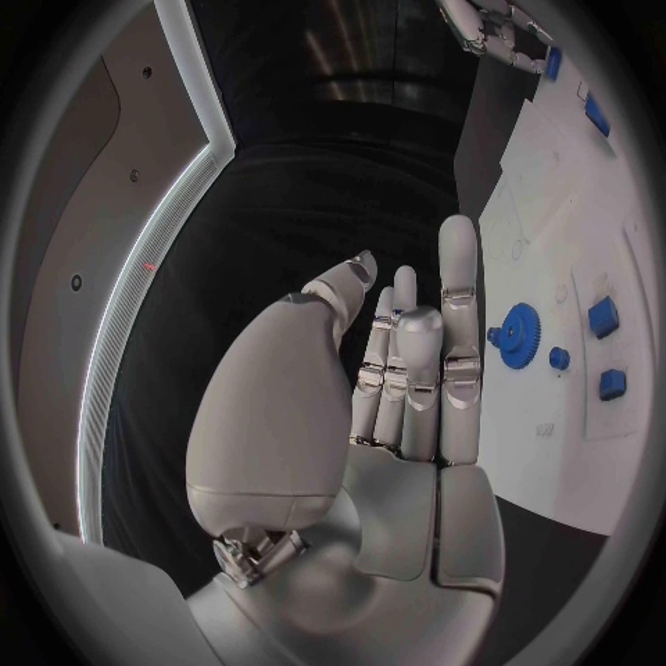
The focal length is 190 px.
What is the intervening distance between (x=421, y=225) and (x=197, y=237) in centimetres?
113.1

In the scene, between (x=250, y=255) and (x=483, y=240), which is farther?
(x=250, y=255)

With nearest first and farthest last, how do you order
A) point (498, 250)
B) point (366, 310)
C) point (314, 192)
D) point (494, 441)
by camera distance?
point (494, 441) → point (498, 250) → point (366, 310) → point (314, 192)

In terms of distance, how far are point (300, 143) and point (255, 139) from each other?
1.155 ft

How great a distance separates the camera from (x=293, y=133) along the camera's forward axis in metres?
0.906

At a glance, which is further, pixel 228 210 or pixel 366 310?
pixel 228 210

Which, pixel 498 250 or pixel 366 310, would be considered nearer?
pixel 498 250

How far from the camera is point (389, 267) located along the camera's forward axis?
642 mm

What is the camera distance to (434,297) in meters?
0.597

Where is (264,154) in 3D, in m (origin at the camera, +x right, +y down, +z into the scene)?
(-0.465, -0.923, 0.959)

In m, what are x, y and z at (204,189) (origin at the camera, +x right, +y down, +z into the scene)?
(-0.893, -0.782, 0.952)

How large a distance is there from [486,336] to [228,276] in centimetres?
86.9

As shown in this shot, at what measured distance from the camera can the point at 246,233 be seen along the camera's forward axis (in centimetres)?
77.1

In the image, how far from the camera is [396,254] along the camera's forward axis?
65.3cm

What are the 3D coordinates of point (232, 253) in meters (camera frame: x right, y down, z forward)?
(-0.472, -0.292, 0.753)

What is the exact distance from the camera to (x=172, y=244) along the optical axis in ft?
2.843

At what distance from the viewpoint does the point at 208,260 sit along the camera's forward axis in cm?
76.8

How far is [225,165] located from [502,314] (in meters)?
1.620

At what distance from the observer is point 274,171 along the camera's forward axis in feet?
2.889

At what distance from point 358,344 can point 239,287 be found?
50.4cm

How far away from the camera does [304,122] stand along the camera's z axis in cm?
83.7

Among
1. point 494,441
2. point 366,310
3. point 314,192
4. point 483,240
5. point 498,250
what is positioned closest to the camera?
point 494,441

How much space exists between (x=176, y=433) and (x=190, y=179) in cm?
119.9
